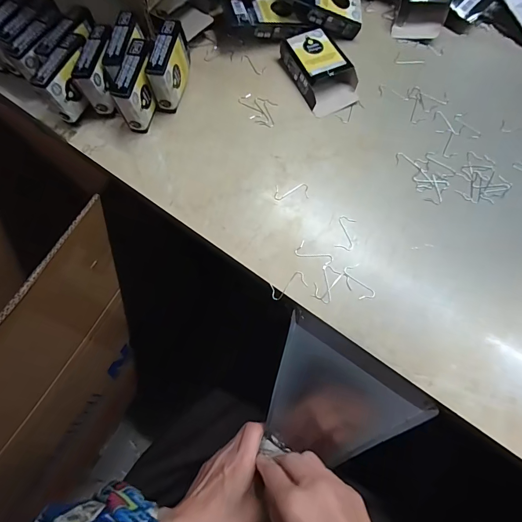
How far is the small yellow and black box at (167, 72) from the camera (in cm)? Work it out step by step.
Edge pixels: (177, 20), (162, 111)
Physical size ≈ 10.0 cm
Apparent size = √((177 − 162)² + (111 − 20)²) = 92 px
Focal length ≈ 350 px
Distance from the camera = focal length × physical size / apparent size = 350 × 10.0 / 92 = 38.0 cm
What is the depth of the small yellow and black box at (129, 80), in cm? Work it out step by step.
Edge pixels: (133, 39), (143, 133)
Physical size ≈ 10.0 cm
Apparent size = √((143 − 133)² + (133 − 39)²) = 95 px
Distance from the camera = focal length × physical size / apparent size = 350 × 10.0 / 95 = 36.8 cm
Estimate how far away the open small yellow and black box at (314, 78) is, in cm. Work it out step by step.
Edge pixels: (297, 34), (344, 108)
Physical size ≈ 9.9 cm
Apparent size = √((344 − 297)² + (108 − 34)²) = 88 px
Distance from the camera = focal length × physical size / apparent size = 350 × 9.9 / 88 = 39.4 cm
